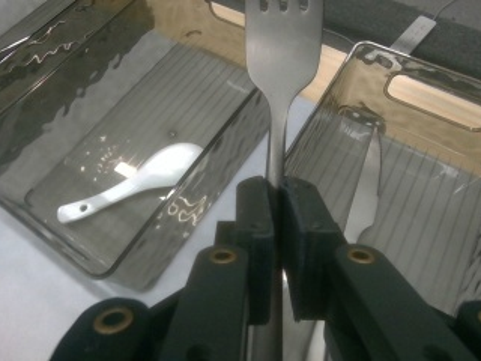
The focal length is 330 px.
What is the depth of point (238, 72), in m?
0.342
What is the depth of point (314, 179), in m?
0.285
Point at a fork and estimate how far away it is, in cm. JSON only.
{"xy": [283, 30], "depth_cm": 9.6}
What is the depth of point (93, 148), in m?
0.311
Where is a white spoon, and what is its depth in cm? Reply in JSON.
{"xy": [161, 170], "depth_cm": 27.5}
